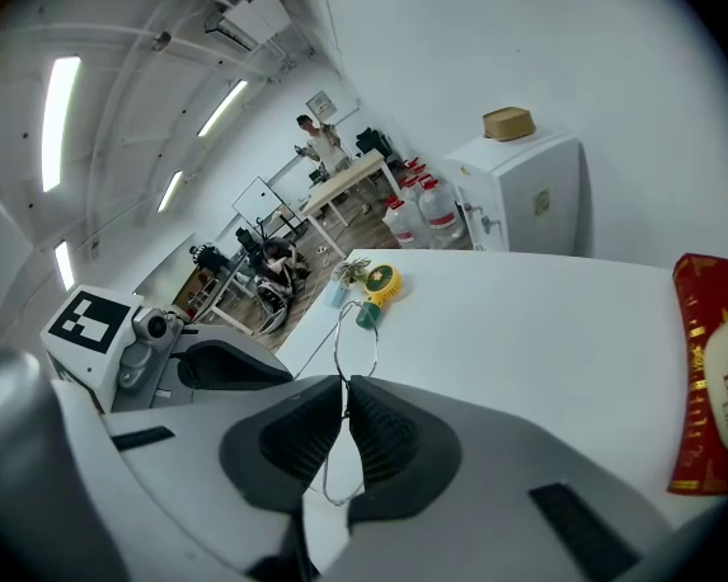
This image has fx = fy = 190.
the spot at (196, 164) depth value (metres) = 3.29
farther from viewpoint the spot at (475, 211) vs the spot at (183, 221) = spot at (183, 221)
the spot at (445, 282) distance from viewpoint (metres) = 0.37
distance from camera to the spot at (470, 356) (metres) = 0.26
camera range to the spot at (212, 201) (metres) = 4.06
